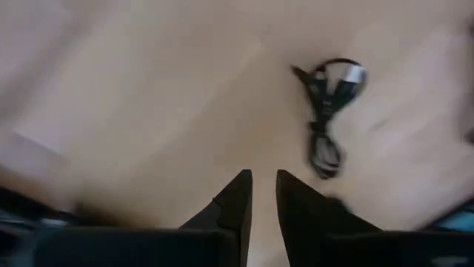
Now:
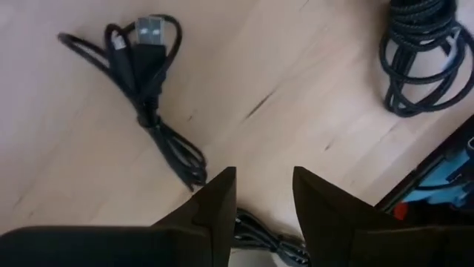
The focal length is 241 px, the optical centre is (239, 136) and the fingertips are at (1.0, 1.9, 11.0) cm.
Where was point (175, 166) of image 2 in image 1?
[307, 163]
